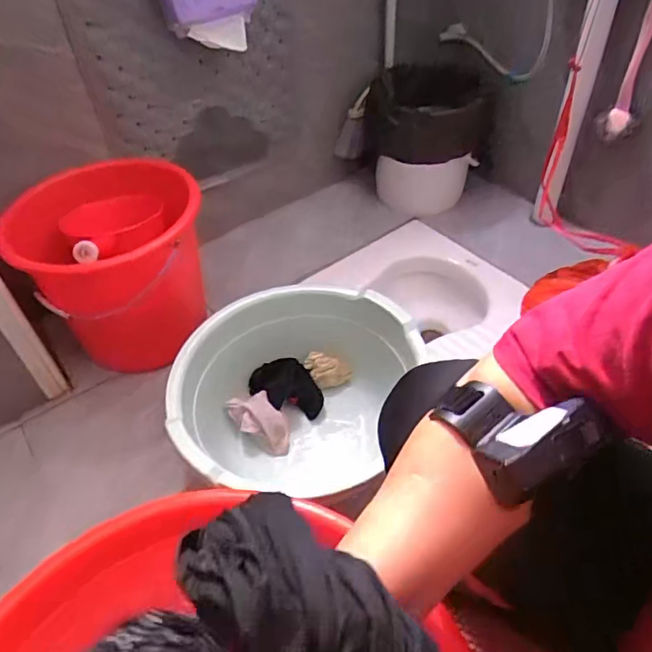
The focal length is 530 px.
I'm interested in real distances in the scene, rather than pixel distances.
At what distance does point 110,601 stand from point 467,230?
105.5 centimetres

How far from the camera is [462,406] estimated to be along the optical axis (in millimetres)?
310

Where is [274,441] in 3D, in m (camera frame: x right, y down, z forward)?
(-0.082, 0.185, 0.846)

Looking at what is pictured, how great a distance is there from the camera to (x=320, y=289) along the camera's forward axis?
0.89 meters

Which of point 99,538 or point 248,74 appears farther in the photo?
point 248,74

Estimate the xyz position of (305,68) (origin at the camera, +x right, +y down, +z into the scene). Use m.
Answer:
(-0.046, -0.571, 1.167)

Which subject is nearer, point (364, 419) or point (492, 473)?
point (492, 473)

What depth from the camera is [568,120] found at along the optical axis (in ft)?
3.30

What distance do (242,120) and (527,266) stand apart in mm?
691

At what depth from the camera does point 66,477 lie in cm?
88.0

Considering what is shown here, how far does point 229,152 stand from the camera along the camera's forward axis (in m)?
1.19

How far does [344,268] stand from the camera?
1.18 m

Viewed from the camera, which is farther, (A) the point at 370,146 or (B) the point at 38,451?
(A) the point at 370,146

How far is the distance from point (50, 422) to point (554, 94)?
1246mm

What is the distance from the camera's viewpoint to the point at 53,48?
0.86 metres

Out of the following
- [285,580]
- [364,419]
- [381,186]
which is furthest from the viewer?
[381,186]

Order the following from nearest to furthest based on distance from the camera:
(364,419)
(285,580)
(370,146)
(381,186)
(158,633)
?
1. (285,580)
2. (158,633)
3. (364,419)
4. (381,186)
5. (370,146)

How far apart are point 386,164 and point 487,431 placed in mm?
980

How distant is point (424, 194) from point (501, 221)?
18.7 cm

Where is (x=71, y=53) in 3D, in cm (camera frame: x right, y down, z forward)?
(-42.7, -45.7, 88.5)

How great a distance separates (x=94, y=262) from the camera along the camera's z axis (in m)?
0.77

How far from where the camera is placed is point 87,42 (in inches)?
34.83

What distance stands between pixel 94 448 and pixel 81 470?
4.0 centimetres
